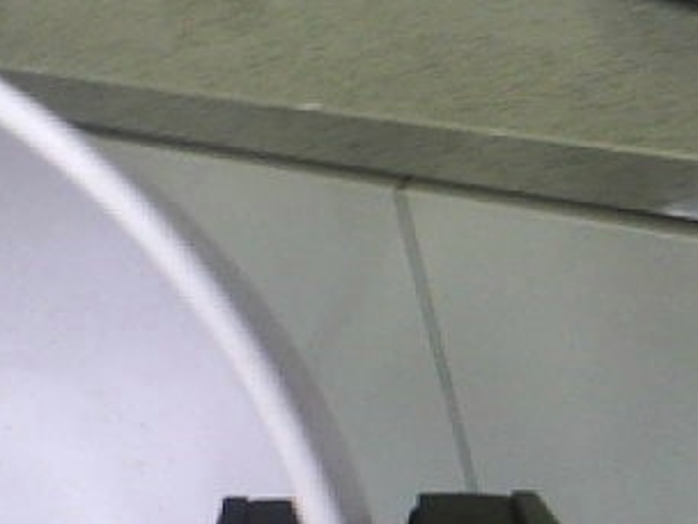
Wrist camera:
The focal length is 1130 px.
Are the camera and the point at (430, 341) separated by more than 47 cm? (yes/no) yes
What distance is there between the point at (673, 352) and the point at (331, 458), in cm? Approximately 57.8 cm.
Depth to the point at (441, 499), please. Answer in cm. About 11.6 cm.
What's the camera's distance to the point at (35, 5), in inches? It's about 30.3 in away.
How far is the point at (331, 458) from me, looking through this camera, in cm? The point at (331, 458) sits about 9.4 cm away.
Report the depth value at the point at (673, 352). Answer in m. It's about 0.640 m away.
